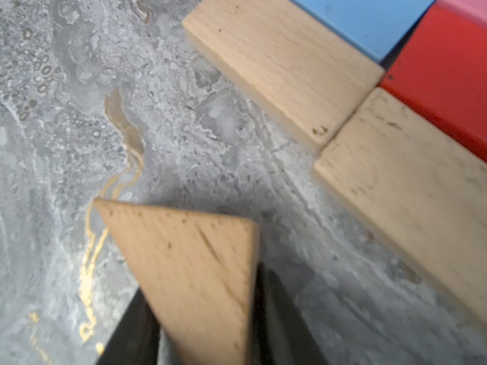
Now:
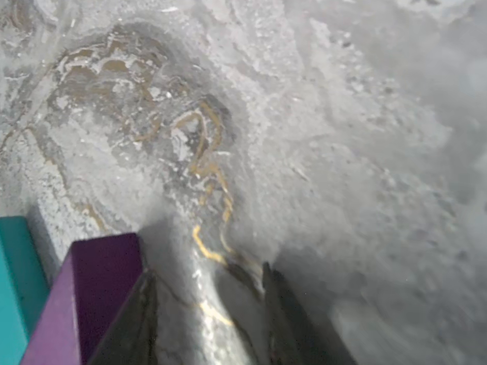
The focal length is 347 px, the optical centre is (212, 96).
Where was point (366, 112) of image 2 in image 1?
out of view
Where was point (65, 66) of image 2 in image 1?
out of view
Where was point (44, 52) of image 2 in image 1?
out of view
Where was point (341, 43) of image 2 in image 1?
out of view
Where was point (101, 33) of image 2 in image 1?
out of view
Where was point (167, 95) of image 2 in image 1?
out of view
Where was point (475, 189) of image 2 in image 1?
out of view
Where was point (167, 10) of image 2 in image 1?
out of view
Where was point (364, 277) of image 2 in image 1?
out of view
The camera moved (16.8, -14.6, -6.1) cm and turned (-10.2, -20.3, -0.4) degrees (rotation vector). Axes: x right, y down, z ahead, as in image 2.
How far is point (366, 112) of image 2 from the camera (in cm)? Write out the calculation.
Same point in image 1: out of view, so can't triangulate
Depth ≈ 9.3 cm
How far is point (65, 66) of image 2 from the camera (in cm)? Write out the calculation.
Same point in image 1: out of view, so can't triangulate
Depth ≈ 16.1 cm
